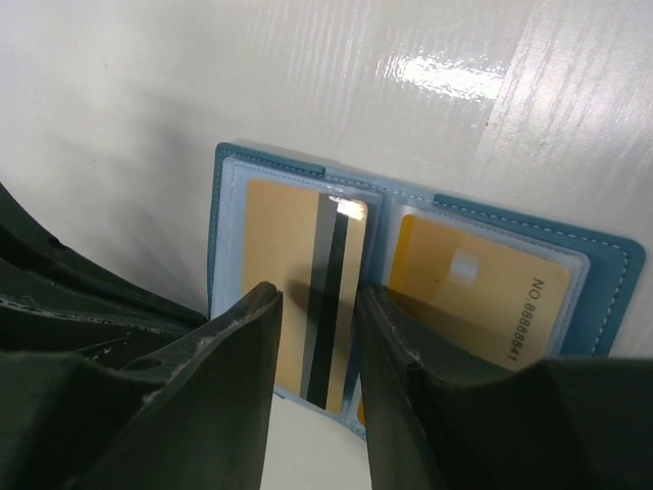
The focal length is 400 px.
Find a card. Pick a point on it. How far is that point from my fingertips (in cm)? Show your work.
Where the fingertips would meet: at (317, 292), depth ≈ 14.9 cm
Card: at (491, 296), depth ≈ 12.4 cm
Forward = object depth - fingertip depth = 12.4 - 14.9 = -2.5 cm
Right of the fingertips ≈ 5.4 cm
Down from the fingertips ≈ -0.2 cm
Straight-line distance = √(forward² + right² + down²) = √((-2.5)² + 5.4² + (-0.2)²) = 6.0 cm
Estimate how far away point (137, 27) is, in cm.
21.1
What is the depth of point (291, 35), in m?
0.157
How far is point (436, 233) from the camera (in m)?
0.131
